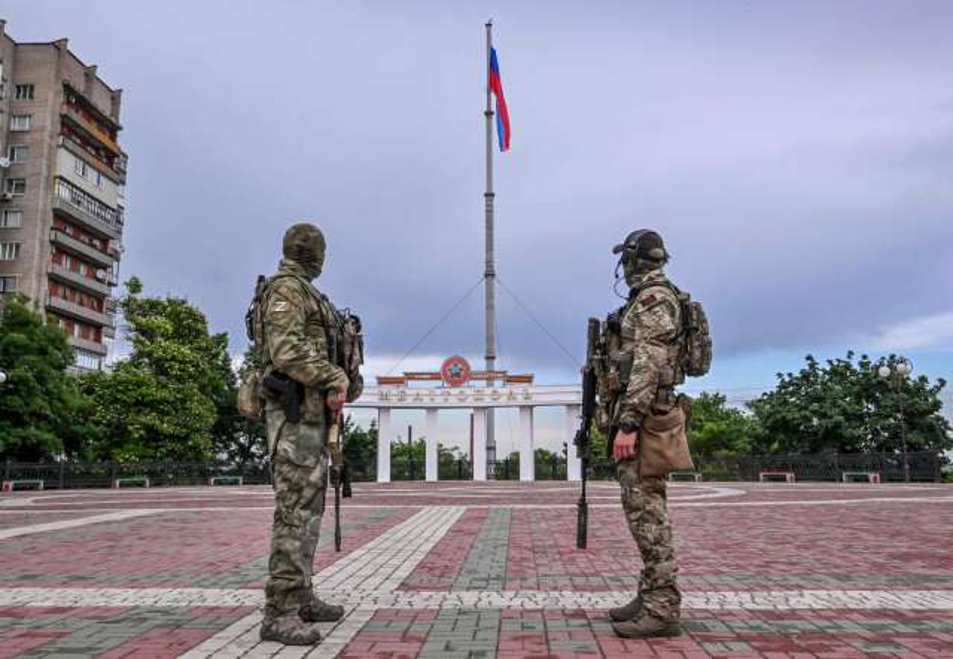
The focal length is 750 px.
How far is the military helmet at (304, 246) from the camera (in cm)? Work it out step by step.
Endpoints: (309, 222), (309, 275)
True size ~ 31.8 cm
Size in pixels = 275 - 222 = 53 px
Depth = focal length * true size / size in pixels = 750 * 31.8 / 53 = 450.0 cm
